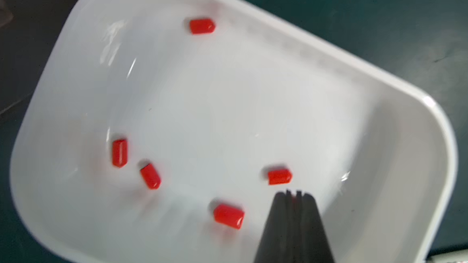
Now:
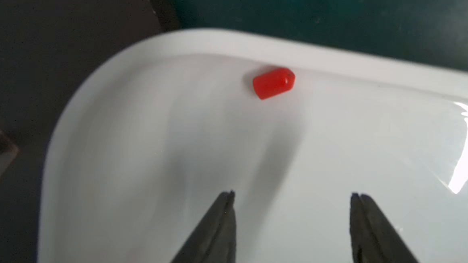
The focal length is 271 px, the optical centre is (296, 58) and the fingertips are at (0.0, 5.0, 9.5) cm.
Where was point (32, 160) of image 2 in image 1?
[21, 31]
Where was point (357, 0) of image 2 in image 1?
out of view
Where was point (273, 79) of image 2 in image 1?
[202, 24]
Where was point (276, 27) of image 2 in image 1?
out of view
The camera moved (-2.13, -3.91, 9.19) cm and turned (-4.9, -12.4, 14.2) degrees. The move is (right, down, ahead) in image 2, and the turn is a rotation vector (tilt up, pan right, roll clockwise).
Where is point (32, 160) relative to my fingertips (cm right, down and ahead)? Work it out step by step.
In image 1: (21, 31)
Lens distortion: small, but non-square pixels can throw off triangulation
Depth ≈ 12.2 cm
Right of the camera ≈ -11.9 cm
Down from the camera ≈ 4.3 cm
From the fingertips = (right, down, depth) - fingertips = (-11.9, 4.3, 12.2) - (0.0, 5.0, 9.5) = (-11.9, -0.7, 2.7) cm
If I closed now, would that point be between the fingertips? no
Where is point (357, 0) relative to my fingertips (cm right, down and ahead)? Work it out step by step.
In image 1: out of view, so can't triangulate
Depth ≈ 12.2 cm
Right of the camera ≈ 2.8 cm
Down from the camera ≈ -2.4 cm
From the fingertips = (right, down, depth) - fingertips = (2.8, -2.4, 12.2) - (0.0, 5.0, 9.5) = (2.8, -7.4, 2.7) cm
If I closed now, would that point be between the fingertips? no
